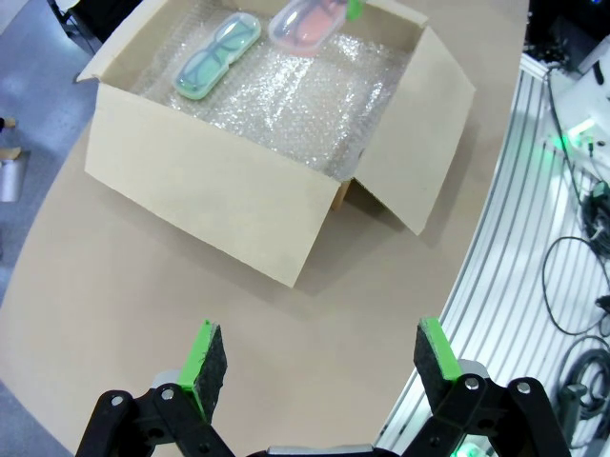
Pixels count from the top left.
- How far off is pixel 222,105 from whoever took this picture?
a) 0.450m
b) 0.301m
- a) 0.450m
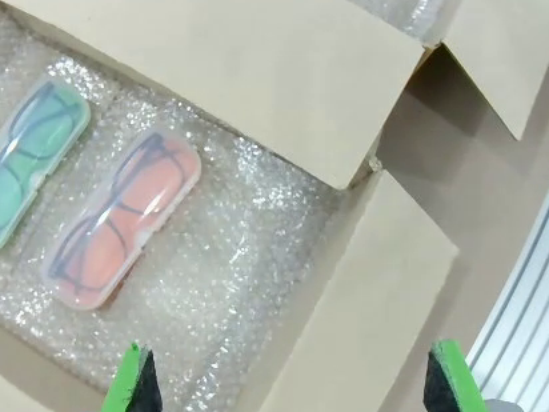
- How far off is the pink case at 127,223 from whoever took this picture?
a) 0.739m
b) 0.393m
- b) 0.393m
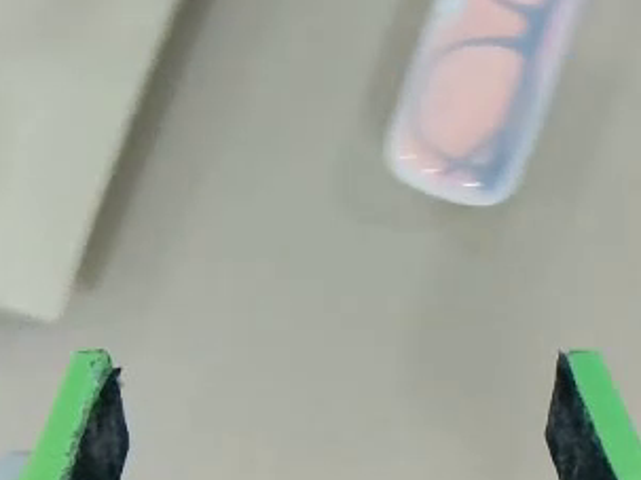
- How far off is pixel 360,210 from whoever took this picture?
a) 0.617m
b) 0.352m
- b) 0.352m
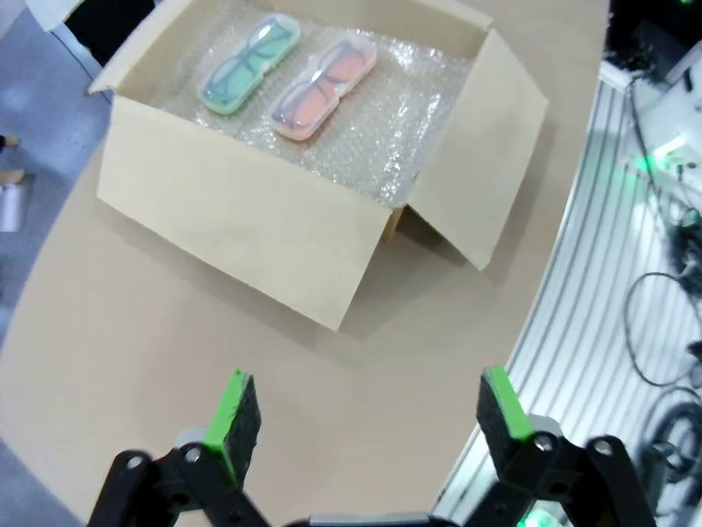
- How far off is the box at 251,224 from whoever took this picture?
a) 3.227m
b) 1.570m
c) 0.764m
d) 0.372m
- d) 0.372m
